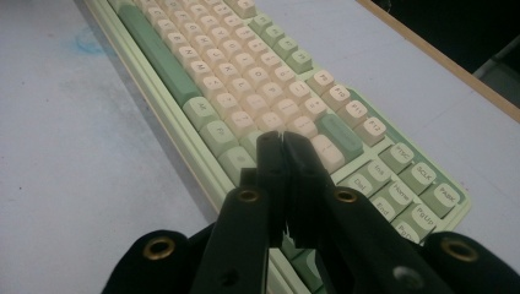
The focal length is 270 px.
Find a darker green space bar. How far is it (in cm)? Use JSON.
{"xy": [179, 83], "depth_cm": 18.7}
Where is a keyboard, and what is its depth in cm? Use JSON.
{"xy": [232, 82], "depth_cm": 19.8}
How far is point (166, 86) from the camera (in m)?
0.193
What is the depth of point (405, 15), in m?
1.657
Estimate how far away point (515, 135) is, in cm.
31.8
